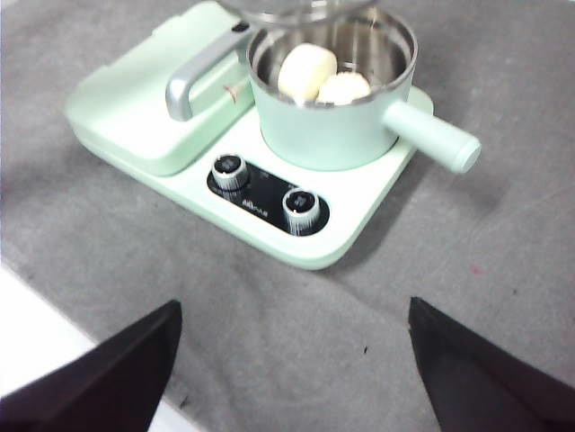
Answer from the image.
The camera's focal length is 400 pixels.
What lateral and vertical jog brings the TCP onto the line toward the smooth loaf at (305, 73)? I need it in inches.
Right 0.4 in and up 2.3 in.

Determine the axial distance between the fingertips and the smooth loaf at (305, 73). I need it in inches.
~12.1 in.

